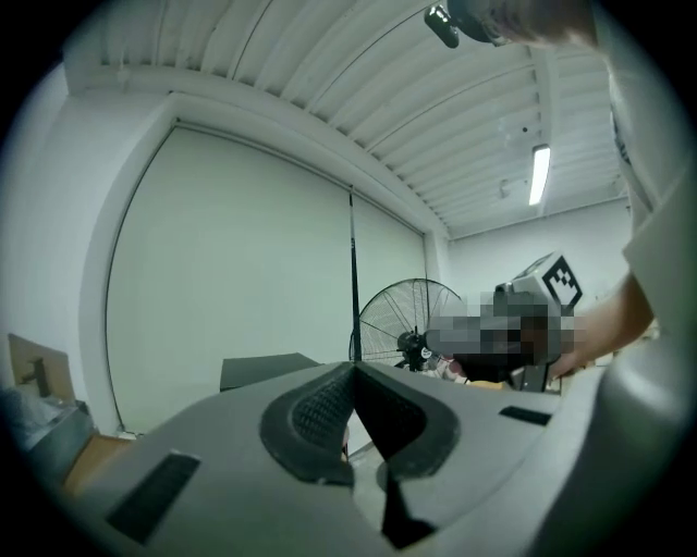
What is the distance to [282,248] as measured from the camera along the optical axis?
3.753 ft

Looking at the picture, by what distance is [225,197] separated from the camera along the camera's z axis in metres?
0.912

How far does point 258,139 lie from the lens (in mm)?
1031

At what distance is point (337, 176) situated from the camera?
5.096 feet

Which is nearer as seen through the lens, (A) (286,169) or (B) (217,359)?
(B) (217,359)

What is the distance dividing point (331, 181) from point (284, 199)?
62.6cm

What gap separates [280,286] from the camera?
108.3 cm

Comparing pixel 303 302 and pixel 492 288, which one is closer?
pixel 303 302

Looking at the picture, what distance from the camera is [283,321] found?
1.048m

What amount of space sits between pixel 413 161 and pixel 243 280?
208.9 centimetres

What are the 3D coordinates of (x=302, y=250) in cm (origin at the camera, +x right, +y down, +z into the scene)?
(-38.6, -20.0, 124.4)

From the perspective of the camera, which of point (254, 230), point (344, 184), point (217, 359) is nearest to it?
point (217, 359)

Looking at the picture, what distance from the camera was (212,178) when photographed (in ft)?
2.788

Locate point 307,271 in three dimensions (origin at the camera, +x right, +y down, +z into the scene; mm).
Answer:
(-339, -38, 1241)

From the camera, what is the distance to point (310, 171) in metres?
1.439

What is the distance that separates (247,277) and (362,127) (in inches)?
66.63

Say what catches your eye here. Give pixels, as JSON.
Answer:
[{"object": "fan", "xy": [410, 326]}]

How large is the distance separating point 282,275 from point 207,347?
0.654m
